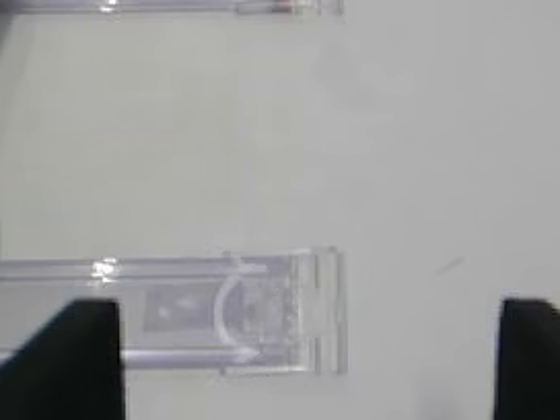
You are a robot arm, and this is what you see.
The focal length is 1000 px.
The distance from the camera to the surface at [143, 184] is 33.4 cm.
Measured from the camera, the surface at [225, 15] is 35.2 cm away.
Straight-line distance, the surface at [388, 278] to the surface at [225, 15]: 11.1 cm.
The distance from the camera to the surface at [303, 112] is 33.7 cm.
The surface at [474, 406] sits 30.2 cm from the camera.
